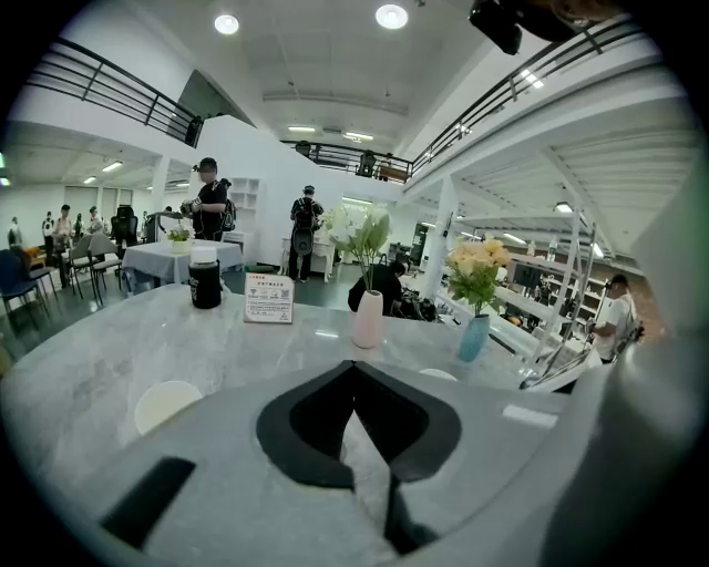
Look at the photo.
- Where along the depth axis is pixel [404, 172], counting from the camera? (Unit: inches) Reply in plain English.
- Pixel [404, 172] appears at a camera distance of 182.3 in.
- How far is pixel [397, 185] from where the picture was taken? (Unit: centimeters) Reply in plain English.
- In this image, the depth of pixel [397, 185] is roughly 465.6 cm.
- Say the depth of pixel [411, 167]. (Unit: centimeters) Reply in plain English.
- From where the picture was taken, pixel [411, 167] is about 454.2 cm away.
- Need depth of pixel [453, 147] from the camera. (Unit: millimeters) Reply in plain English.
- Seen from the camera, pixel [453, 147] lies at a depth of 2092 mm.
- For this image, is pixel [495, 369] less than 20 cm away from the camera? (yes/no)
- no
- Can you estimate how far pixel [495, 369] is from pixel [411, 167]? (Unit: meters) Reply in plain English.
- Measured point to point, pixel [411, 167] and pixel [495, 369] are 5.824 m apart.
